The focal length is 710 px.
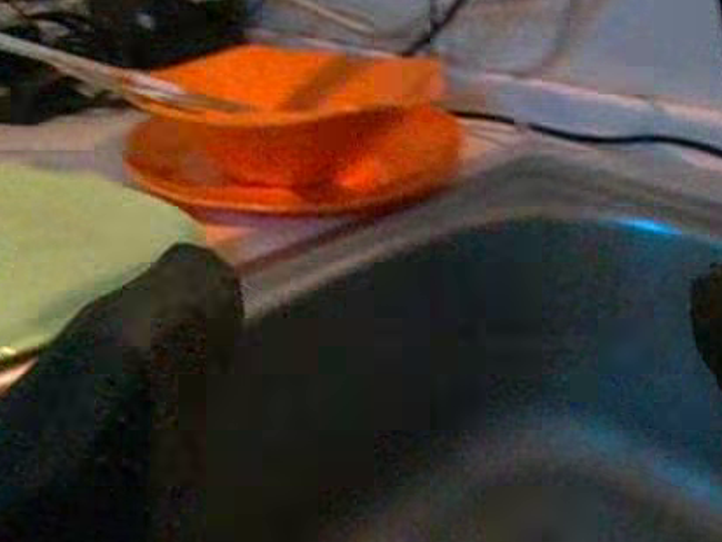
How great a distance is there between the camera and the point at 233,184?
0.438 m

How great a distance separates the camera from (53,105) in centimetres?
59.8

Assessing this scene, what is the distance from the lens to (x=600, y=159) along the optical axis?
0.467m

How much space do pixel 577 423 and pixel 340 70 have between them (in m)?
0.297

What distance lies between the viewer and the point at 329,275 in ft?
1.150

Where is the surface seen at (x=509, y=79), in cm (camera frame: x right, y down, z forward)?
(12.0, -15.4, 54.4)

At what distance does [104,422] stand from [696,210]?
1.327 feet

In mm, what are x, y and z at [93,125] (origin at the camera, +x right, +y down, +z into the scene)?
(-214, -118, 579)

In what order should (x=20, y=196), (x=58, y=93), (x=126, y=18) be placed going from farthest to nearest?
(x=126, y=18) > (x=58, y=93) > (x=20, y=196)

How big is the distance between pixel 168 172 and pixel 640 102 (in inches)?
12.76

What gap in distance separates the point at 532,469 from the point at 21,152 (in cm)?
41.7

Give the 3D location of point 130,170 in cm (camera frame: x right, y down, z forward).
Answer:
(-13.9, -6.2, 43.9)

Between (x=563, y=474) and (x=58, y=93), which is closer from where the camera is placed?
(x=563, y=474)

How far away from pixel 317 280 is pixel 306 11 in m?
0.427

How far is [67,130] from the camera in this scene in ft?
1.862

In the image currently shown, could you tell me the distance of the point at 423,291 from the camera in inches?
15.38

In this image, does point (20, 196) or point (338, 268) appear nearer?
point (338, 268)

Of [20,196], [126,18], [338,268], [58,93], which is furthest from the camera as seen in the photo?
[126,18]

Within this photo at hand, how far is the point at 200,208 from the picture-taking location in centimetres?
40.8

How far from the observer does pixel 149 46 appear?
27.79 inches

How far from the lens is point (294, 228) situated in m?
0.389

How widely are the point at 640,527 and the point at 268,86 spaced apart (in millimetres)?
384

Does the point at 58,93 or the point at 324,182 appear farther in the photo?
the point at 58,93
